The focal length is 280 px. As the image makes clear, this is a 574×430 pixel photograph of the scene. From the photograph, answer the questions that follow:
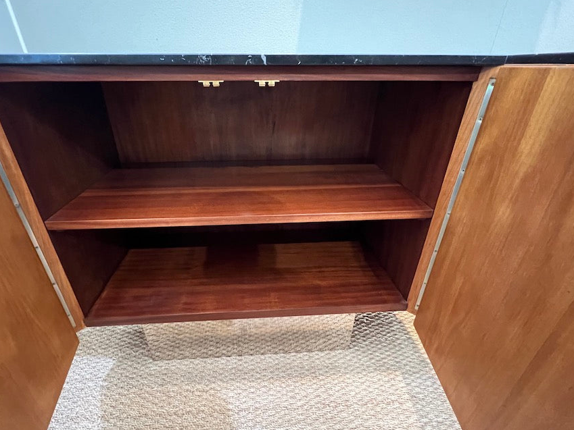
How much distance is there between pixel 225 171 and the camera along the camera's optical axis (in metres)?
0.81

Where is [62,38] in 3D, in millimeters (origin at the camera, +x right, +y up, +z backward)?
(-732, 574, -898)

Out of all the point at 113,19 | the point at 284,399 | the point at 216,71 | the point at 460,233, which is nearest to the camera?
the point at 216,71

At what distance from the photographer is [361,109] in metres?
0.85

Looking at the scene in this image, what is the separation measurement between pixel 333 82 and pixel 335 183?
28 cm

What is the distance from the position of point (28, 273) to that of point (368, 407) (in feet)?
2.66

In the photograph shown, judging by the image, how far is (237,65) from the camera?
0.46m

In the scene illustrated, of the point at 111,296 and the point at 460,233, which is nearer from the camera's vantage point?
the point at 460,233

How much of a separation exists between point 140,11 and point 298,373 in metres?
1.19

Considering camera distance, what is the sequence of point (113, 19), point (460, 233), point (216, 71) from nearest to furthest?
point (216, 71) < point (460, 233) < point (113, 19)

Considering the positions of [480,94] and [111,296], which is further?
[111,296]

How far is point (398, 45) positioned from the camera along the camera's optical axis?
1.06 meters

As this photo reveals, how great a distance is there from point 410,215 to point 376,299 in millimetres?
248

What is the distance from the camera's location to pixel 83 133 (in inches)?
26.3

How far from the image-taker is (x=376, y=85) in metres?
0.82

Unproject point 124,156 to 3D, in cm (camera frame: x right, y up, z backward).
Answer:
(-49, 17, -83)

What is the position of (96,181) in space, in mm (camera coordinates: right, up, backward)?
(-504, 86, -723)

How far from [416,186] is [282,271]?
0.41 metres

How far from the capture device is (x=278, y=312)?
71cm

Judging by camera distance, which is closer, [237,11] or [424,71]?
[424,71]

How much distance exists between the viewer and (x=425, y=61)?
1.60ft

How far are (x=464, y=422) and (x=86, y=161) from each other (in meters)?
1.02

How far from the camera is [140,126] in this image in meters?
0.79
